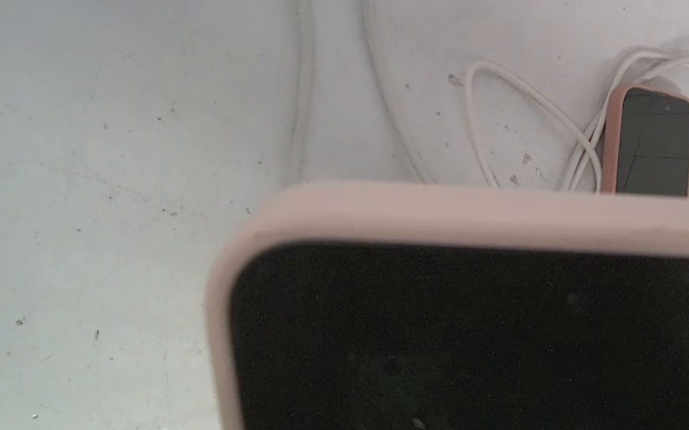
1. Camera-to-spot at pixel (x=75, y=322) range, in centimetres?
The z-distance from the camera to the spot at pixel (x=75, y=322) is 23.8 cm.
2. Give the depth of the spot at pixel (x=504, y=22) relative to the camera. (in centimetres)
The distance from the camera to the spot at pixel (x=504, y=22) comes out to 28.0 cm.
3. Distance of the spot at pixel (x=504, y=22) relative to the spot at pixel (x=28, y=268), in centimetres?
In the real scene, the spot at pixel (x=28, y=268) and the spot at pixel (x=504, y=22) are separated by 22.9 cm, point to point.
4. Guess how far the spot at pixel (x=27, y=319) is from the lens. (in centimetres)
The depth of the spot at pixel (x=27, y=319) is 23.3 cm.
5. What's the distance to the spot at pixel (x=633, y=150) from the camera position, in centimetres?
The camera sees the spot at pixel (x=633, y=150) at a depth of 29.3 cm.
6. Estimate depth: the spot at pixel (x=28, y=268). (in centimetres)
In camera coordinates, the spot at pixel (x=28, y=268) has a depth of 23.2 cm.
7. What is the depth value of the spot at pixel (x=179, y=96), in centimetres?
Looking through the camera, the spot at pixel (x=179, y=96) is about 24.0 cm away.
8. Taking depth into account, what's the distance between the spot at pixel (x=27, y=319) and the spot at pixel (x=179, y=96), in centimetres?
The distance from the spot at pixel (x=27, y=319) to the spot at pixel (x=179, y=96) is 9.3 cm.
